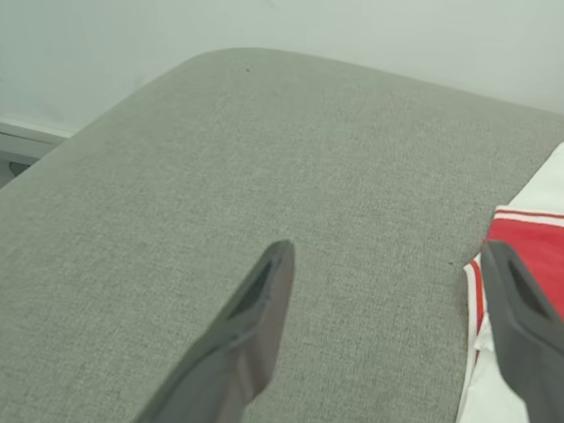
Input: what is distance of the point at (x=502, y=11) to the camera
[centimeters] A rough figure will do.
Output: 49 cm, roughly.
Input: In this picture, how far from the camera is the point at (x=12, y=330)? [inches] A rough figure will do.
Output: 10 in or so.
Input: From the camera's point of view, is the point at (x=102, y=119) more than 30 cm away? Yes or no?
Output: yes
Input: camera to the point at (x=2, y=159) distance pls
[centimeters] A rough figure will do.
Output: About 83 cm from the camera.
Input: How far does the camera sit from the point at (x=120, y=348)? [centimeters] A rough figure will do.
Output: Maybe 24 cm.
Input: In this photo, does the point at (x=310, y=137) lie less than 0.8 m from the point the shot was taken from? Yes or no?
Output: yes
